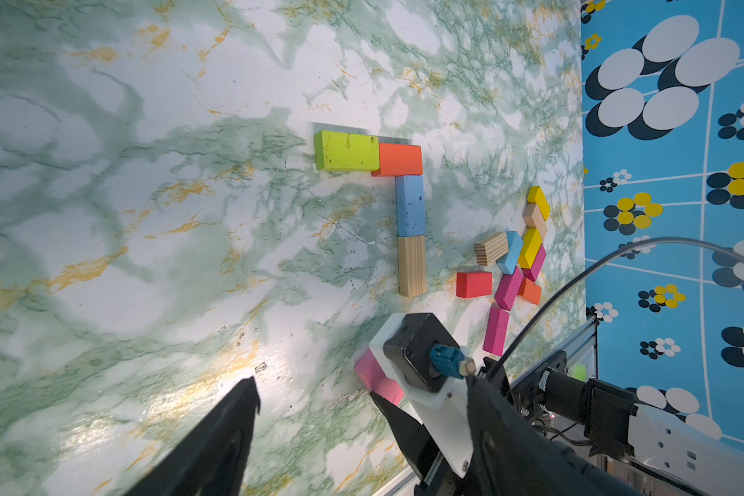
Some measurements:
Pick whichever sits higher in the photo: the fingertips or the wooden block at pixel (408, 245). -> The wooden block at pixel (408, 245)
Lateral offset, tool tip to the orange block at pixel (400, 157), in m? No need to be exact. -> 0.04 m to the right
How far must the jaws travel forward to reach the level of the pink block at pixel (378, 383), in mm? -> 116 mm
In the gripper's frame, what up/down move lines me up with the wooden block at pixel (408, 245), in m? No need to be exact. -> 0.05 m down
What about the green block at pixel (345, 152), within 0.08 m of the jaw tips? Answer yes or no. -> No
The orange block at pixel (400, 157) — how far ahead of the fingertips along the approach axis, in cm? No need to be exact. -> 22 cm
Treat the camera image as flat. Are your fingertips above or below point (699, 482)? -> Above
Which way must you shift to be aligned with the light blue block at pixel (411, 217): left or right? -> Right
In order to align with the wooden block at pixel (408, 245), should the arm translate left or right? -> Right
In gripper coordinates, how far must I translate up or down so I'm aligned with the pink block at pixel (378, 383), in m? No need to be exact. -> 0.15 m down
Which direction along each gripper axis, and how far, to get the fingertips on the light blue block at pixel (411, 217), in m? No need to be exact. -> 0.06 m to the right, then 0.03 m down, then 0.21 m forward
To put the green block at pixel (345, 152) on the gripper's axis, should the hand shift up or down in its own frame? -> Up
